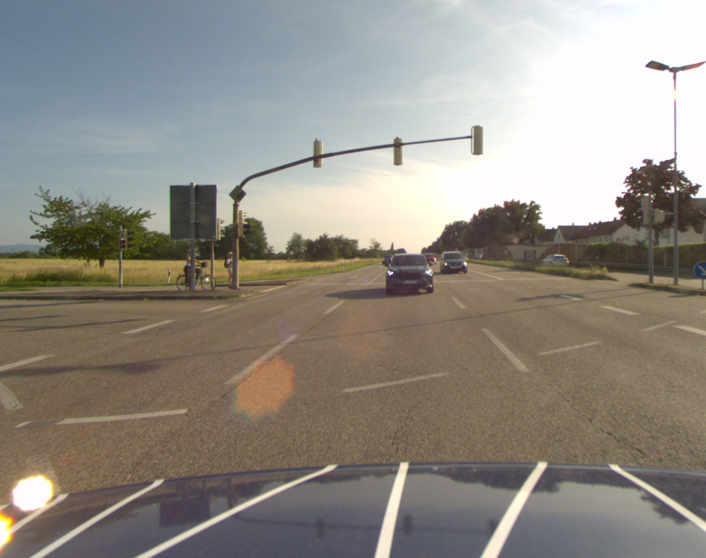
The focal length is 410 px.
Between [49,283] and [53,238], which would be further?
[53,238]

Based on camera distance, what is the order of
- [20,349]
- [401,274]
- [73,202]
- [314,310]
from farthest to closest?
[73,202] > [401,274] > [314,310] > [20,349]

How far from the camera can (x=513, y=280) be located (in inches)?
833

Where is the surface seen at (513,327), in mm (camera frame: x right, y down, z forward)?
(3484, 1052, 8434)

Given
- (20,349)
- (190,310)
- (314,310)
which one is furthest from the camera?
(190,310)

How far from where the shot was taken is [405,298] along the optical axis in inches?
592

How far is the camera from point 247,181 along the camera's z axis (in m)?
17.8

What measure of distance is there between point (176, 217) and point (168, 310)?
211 inches

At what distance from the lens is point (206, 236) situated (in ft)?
57.6

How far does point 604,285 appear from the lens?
16.8 m

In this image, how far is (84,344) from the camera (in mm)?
9137

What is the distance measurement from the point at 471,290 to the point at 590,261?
35345mm

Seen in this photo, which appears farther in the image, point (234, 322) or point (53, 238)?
point (53, 238)

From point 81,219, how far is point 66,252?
365 cm

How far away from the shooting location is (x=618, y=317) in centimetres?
896

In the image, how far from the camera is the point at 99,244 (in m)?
44.9

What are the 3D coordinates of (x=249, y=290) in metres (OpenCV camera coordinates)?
(-4.71, 0.49, 20.37)

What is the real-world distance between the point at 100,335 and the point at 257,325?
3.31m

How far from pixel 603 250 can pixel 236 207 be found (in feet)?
129

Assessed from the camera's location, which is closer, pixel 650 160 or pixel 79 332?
pixel 79 332

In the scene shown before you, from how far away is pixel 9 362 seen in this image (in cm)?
786

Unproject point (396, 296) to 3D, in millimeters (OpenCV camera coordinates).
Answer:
(1814, 682, 15724)

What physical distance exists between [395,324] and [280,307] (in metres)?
5.18
